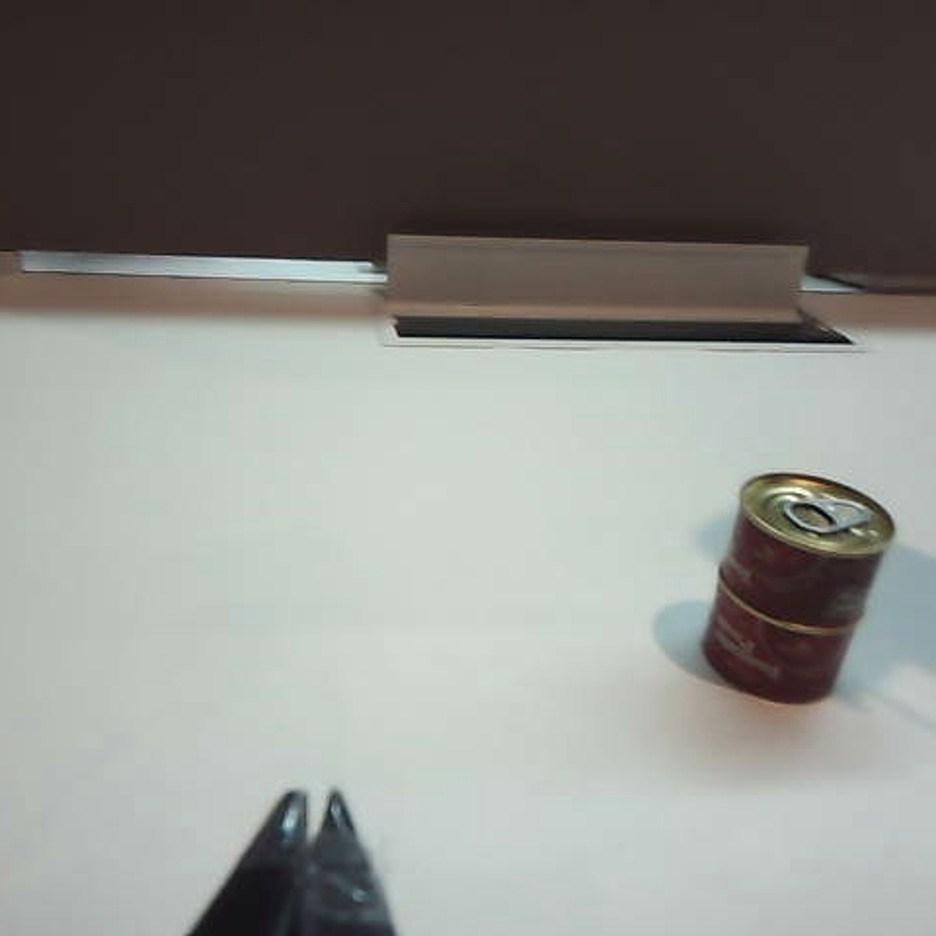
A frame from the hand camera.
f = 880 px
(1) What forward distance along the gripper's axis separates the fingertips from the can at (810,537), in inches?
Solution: ~8.2 in
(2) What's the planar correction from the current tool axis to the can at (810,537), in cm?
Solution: 15.6 cm to the right and 9.9 cm down
